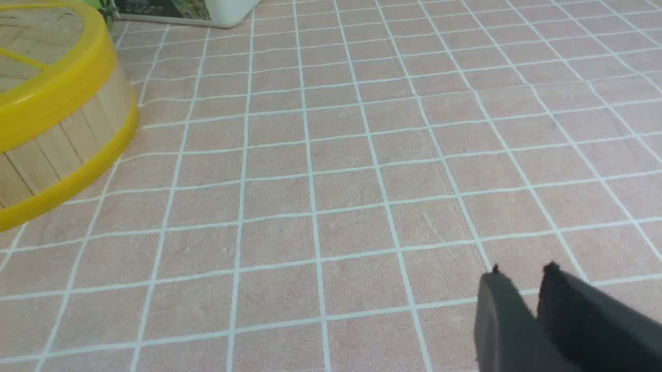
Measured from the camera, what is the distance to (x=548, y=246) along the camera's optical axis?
0.901ft

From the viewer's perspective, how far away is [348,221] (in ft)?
0.978

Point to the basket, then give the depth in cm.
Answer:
(62,150), 31.7 cm

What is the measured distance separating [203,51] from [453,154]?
29.2 centimetres

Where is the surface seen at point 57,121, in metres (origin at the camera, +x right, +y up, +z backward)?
(-0.184, 0.047, -0.307)

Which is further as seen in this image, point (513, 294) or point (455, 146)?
point (455, 146)

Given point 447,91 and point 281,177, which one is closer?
point 281,177

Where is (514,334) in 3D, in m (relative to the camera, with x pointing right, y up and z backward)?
(0.031, -0.025, -0.084)

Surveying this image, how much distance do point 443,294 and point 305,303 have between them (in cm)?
7.5

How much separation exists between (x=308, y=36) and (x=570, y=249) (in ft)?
1.129

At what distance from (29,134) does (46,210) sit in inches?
2.27

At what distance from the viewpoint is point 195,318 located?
0.833ft

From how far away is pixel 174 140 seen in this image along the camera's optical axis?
0.374 m

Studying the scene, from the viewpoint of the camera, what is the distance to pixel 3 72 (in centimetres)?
30.0

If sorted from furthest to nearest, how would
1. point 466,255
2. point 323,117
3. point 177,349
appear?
point 323,117 > point 466,255 > point 177,349

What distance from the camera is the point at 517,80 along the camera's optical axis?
0.405m

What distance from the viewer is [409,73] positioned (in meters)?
0.427

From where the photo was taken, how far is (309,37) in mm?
495
